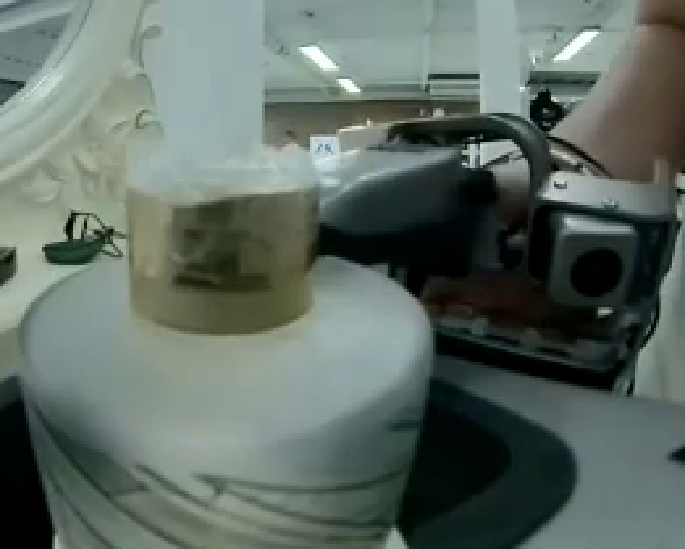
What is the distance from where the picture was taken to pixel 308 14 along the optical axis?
10.997ft

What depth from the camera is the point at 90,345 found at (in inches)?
2.89

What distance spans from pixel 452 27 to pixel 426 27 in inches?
10.66

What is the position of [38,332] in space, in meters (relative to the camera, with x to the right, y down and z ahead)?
(-0.066, 0.017, 0.074)

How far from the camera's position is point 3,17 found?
257.8 centimetres

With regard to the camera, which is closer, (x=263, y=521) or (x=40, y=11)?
(x=263, y=521)

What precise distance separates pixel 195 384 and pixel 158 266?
25mm

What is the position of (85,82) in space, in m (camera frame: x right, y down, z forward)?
(-0.240, -0.176, 0.289)

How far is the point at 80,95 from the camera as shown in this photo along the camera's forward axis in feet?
0.936

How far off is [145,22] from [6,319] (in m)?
0.373

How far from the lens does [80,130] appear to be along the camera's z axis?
11.82 inches

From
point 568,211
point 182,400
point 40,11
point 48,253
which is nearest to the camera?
point 182,400

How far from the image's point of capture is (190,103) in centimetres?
50.4

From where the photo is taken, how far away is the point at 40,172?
0.889ft

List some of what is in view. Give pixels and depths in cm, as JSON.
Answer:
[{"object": "bottle", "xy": [227, 429], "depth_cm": 6.9}]

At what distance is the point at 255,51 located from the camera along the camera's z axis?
79.0 centimetres

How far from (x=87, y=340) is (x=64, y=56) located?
370 mm

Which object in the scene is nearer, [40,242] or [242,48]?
[40,242]
